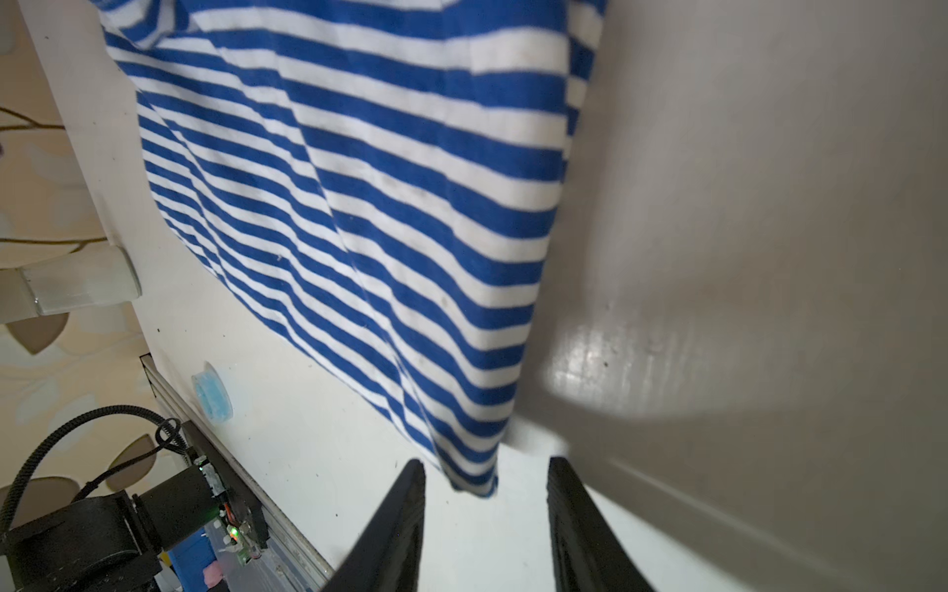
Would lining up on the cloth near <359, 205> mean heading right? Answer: No
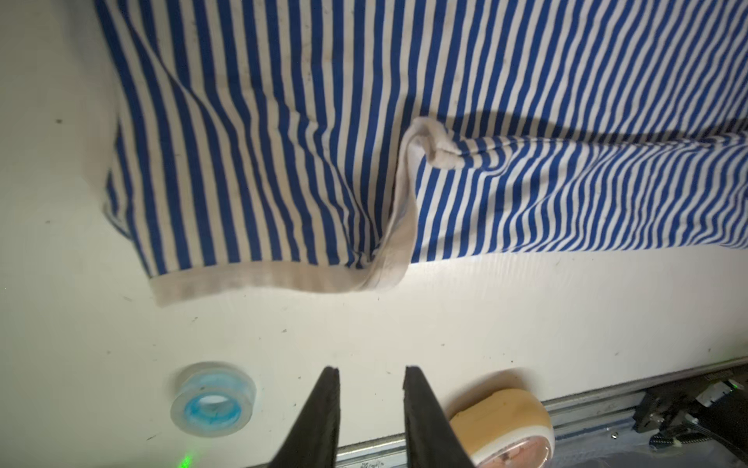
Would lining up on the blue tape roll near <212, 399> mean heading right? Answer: No
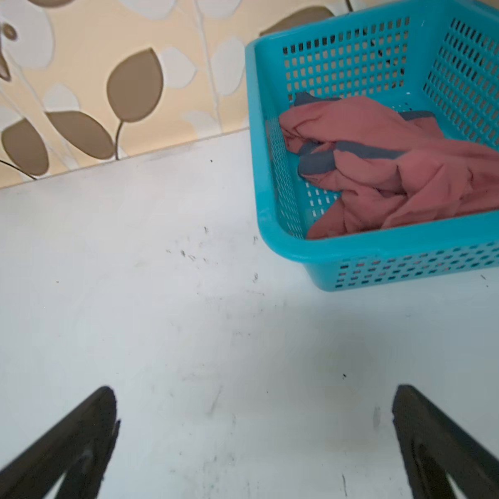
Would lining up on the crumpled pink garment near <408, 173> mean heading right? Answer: Yes
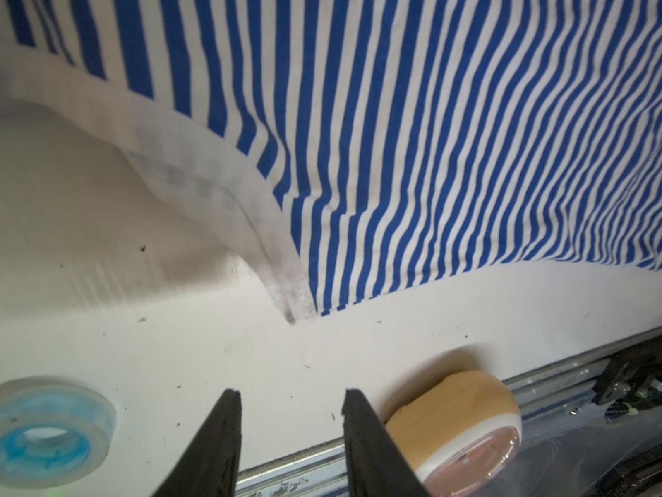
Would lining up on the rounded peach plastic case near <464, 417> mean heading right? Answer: Yes
